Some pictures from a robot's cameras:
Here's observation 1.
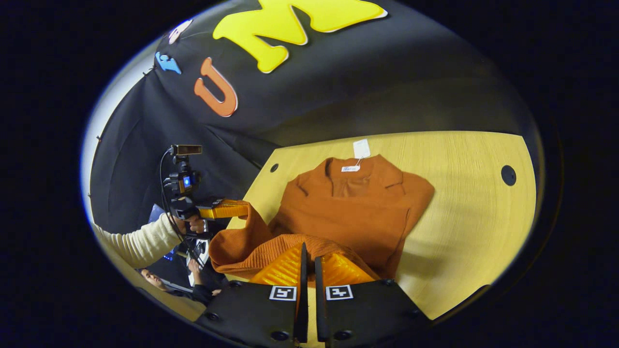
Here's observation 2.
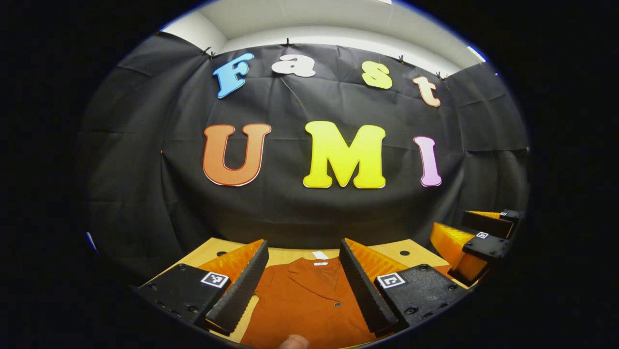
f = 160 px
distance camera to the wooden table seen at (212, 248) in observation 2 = 558mm
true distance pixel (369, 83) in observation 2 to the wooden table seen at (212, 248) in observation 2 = 1191mm
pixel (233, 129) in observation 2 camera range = 584mm
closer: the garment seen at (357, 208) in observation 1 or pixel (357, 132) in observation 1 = the garment seen at (357, 208) in observation 1
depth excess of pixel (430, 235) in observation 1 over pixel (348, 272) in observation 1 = 130mm
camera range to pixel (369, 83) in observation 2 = 597mm
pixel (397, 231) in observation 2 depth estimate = 639mm
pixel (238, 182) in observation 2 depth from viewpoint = 586mm
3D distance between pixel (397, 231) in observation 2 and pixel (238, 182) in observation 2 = 781mm
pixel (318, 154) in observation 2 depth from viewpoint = 594mm
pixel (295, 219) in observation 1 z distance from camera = 438mm
